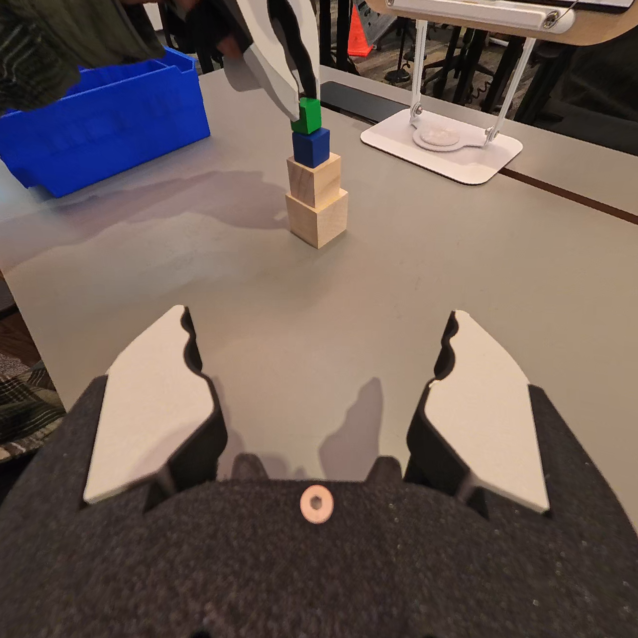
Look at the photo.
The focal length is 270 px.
Q: Range to the small green cube @ (309, 115)?
A: 22.8 centimeters
Q: Range to the blue plastic bin @ (103, 127)?
A: 37.7 centimeters
Q: Range to the grey table @ (414, 276)?
A: 29.5 centimeters
Q: Range to the big plain wooden cube @ (317, 221)?
A: 29.0 centimeters
